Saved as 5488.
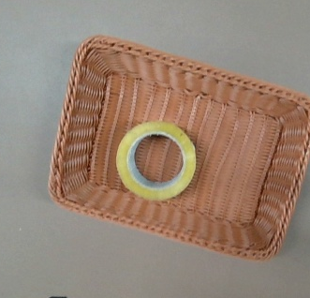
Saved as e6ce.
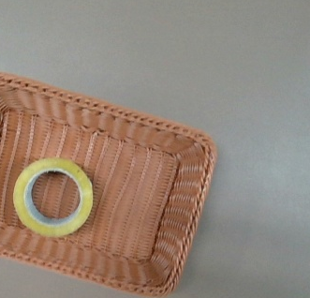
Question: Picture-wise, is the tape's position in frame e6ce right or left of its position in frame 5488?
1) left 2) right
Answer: 1

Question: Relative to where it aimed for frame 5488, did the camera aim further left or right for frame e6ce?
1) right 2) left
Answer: 1

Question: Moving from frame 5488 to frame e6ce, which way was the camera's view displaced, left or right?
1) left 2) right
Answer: 2

